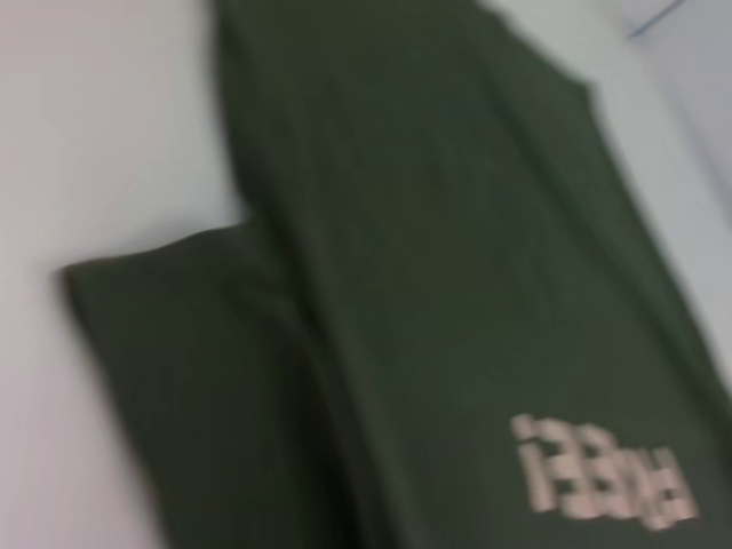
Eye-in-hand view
Query: Measure how far the spot at (57, 459) and the spot at (418, 511) are from each other. (Unit: inches)
Result: 6 inches
Query: Which object, the spot at (125, 114) or the spot at (57, 459), has more distance to the camera?
Result: The spot at (125, 114)
Query: In this picture, how far from the camera is the spot at (302, 431) (inches)?
Result: 11 inches
Query: I wonder if the spot at (189, 98) is further away from the camera than the spot at (259, 61). Reply YES or NO.
Result: NO
Query: Work out how far the spot at (56, 193) is from the camera's viewpoint. (Unit: inches)
Result: 10 inches
Query: Find the depth of the spot at (418, 511). (Unit: inches)
Result: 11 inches
Query: I need the actual distance from the spot at (189, 98) to the spot at (56, 193), not the on-screen one. (Unit: inches)
Result: 4 inches
Query: Estimate the real-world distance between the spot at (259, 61) and the spot at (302, 431). (Unit: inches)
Result: 8 inches
